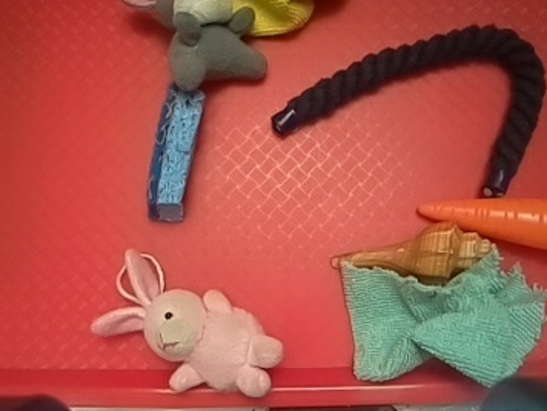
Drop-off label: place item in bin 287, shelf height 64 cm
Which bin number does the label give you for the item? Bin 287
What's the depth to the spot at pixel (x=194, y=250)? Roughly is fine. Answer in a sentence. The spot at pixel (x=194, y=250) sits about 0.29m away.
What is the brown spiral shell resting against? The shell is lying on the edge of a teal cloth.
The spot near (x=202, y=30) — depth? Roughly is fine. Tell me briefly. Approximately 0.28m.
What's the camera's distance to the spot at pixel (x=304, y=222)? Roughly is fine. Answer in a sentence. That's 0.29m.
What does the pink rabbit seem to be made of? It seems to be made of soft plush fabric.
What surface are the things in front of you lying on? They are lying on a red surface with a woven-looking pattern, like a tray.
